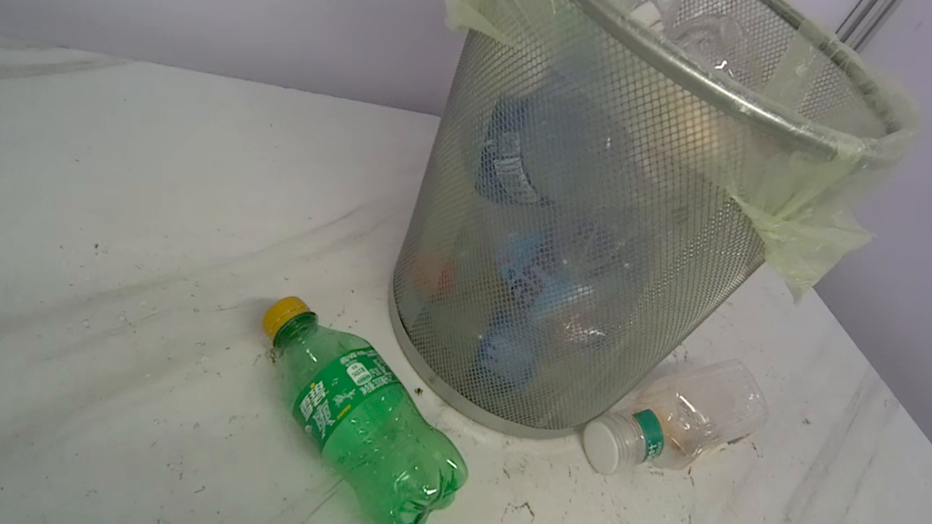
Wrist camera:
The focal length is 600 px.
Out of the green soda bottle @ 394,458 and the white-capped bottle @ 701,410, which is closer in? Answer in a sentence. Between the green soda bottle @ 394,458 and the white-capped bottle @ 701,410, the one more in the foreground is the green soda bottle.
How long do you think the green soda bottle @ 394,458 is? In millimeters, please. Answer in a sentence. Based on the photo, the length of the green soda bottle @ 394,458 is estimated at 158 millimeters.
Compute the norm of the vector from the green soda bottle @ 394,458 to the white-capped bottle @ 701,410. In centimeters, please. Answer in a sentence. A straight line from the green soda bottle @ 394,458 to the white-capped bottle @ 701,410 would be 25.2 centimeters long.
